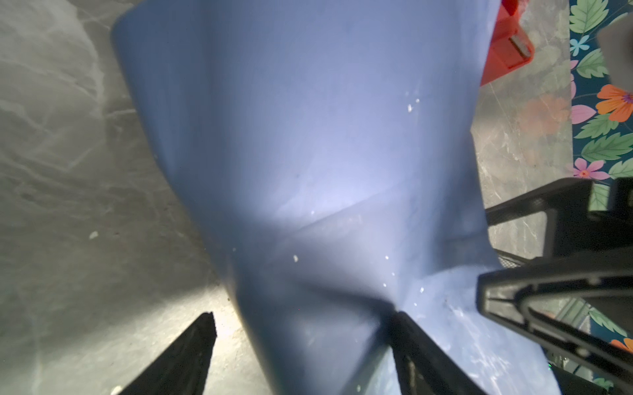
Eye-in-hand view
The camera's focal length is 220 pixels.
Depth of pixel (166, 231) from the viewer (millimeters)? No need to be exact.
=> 119 millimetres
What's the distance between pixel (103, 23) and pixel (52, 228) (millimeters)? No need to be exact.
=> 93 millimetres
Quick one: pixel (103, 23) or pixel (406, 333), which is farther out from the camera?
=> Pixel (103, 23)
Less than 200 millimetres between the lens and pixel (176, 318)? Return a boolean.
=> True
